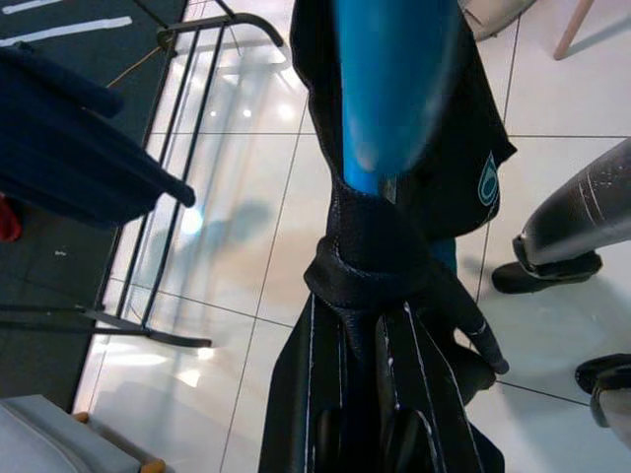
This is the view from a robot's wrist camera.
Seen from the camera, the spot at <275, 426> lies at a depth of 6.8 centimeters.
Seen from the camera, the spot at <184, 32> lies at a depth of 132.4 centimeters.
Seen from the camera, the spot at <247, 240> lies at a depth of 113.8 centimeters.
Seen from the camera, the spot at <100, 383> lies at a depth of 123.4 centimeters.
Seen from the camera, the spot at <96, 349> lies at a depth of 127.2 centimeters.
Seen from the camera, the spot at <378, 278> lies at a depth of 7.8 centimeters.
